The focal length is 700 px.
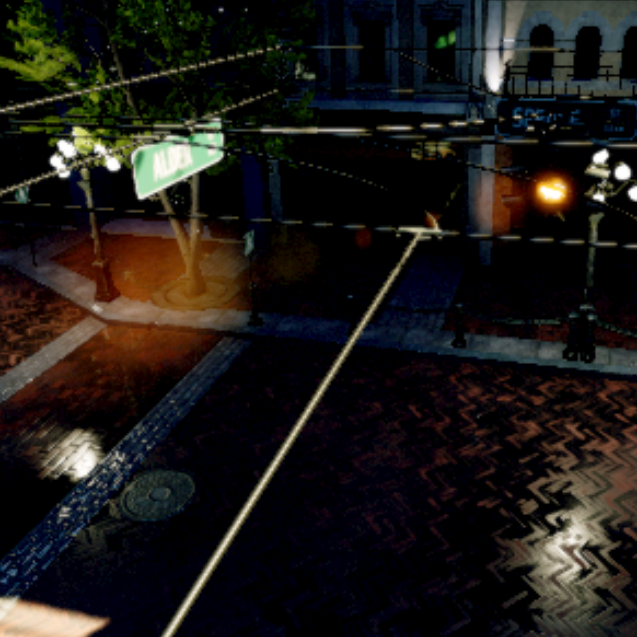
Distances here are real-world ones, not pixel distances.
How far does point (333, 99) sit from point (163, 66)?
416 cm

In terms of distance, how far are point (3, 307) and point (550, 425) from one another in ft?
38.1

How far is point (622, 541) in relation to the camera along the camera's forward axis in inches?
337

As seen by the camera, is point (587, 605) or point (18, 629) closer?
point (587, 605)

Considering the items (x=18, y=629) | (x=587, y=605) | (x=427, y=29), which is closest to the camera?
(x=587, y=605)

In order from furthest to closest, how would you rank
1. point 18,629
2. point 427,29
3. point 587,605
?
point 427,29
point 18,629
point 587,605

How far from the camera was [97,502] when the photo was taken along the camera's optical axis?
33.1ft

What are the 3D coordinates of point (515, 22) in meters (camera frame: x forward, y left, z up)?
(13.98, -4.27, 6.40)

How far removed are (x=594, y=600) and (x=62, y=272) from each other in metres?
13.5

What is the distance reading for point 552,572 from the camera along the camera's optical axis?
27.2 ft

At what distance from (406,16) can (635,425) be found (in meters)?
9.64

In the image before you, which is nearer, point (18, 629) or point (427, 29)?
point (18, 629)

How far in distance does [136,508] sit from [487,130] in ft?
33.2

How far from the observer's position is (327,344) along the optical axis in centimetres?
1331

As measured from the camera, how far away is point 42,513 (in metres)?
10.0

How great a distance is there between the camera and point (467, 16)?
1422cm

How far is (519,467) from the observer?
9932mm

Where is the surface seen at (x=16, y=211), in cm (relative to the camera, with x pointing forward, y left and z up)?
(2047, 824, 317)

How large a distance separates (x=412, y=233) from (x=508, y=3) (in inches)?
481

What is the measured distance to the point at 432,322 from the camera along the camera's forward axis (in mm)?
13664

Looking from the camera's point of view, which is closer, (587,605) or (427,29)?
(587,605)

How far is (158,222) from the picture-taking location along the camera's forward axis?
65.4 ft

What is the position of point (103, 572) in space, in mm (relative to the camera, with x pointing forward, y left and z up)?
(9002, 2400, -2852)
